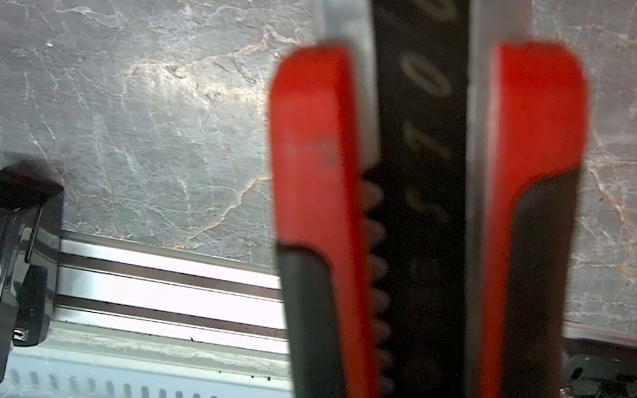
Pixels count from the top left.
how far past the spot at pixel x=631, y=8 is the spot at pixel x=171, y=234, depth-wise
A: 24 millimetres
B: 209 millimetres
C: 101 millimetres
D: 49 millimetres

C: 101 millimetres

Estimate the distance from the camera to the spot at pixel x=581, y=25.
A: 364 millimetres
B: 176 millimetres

B: 176 millimetres

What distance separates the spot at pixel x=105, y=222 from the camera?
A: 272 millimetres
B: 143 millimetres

A: 272 millimetres

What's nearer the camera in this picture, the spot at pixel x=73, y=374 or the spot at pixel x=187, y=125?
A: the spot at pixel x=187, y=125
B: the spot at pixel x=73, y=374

A: the spot at pixel x=187, y=125

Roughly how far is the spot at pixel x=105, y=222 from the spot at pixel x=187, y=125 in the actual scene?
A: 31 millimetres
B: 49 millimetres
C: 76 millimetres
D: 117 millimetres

C: 76 millimetres

